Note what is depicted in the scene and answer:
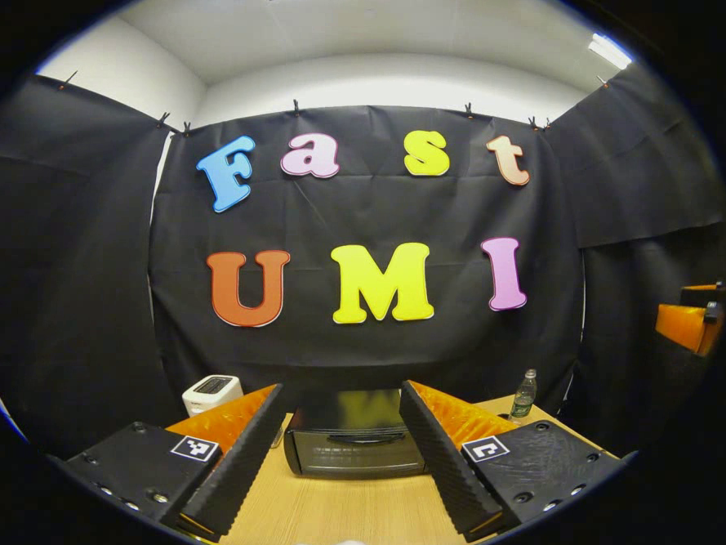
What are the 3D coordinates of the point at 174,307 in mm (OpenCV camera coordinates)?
(-723, 155, 805)

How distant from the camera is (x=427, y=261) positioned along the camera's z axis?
91.2 cm

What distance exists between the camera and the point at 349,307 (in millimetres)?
879

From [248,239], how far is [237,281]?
18.1cm

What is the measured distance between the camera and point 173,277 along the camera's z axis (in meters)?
0.82

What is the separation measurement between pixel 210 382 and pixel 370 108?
1383 millimetres

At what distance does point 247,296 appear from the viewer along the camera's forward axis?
2.845 feet

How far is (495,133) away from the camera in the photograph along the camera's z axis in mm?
968

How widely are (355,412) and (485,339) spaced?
23.61 inches

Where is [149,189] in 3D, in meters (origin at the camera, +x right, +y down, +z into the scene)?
(-0.872, -0.393, 0.749)

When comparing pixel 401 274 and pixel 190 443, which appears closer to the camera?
pixel 190 443

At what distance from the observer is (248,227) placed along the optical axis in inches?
35.55

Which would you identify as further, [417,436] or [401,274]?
[401,274]

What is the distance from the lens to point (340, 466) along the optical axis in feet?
1.32

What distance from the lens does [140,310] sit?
0.70 metres

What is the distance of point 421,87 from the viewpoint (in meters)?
1.06

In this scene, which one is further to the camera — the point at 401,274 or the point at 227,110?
the point at 227,110

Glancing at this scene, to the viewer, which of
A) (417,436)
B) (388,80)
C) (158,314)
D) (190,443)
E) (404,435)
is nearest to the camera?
(190,443)

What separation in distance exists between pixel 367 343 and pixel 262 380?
410mm

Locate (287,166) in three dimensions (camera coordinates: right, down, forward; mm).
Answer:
(-300, -486, 937)

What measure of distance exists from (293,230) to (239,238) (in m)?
0.21

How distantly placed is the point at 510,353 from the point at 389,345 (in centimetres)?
50.5

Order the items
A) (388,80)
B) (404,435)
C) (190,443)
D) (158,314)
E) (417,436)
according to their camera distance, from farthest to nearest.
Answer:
(388,80), (158,314), (404,435), (417,436), (190,443)
